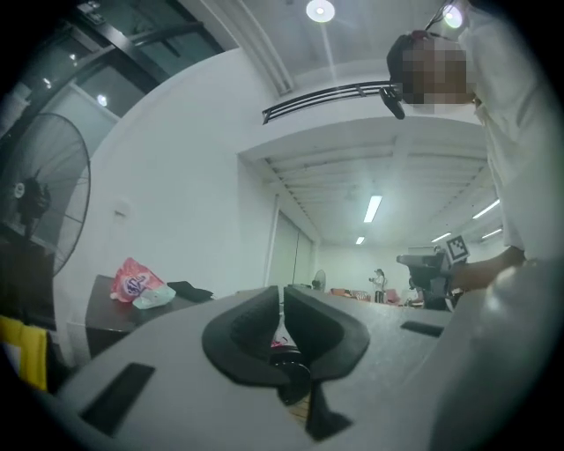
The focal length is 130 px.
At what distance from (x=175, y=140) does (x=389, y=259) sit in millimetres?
7078

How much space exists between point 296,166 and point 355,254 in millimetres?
5072

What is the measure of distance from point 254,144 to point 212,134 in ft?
1.621

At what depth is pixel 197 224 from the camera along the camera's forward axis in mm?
1134

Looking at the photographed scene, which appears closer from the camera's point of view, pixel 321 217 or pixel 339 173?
pixel 339 173

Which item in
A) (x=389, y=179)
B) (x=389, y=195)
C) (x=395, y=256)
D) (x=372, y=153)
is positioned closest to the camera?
(x=372, y=153)

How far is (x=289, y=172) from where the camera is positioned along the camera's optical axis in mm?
2181

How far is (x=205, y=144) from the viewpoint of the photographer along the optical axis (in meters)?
1.156

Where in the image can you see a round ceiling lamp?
(319, 11)

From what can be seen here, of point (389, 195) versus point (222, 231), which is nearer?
point (222, 231)

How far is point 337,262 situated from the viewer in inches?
218.97

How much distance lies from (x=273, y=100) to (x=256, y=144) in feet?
6.846

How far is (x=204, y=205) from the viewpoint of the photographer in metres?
1.200

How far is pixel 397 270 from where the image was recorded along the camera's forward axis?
14.054 feet

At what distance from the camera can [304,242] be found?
457.0 cm

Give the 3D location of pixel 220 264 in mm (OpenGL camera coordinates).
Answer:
(-661, -475, -1353)

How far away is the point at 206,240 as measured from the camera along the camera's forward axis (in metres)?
1.212

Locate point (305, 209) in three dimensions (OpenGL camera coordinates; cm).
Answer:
(65.4, 33.6, -346.7)
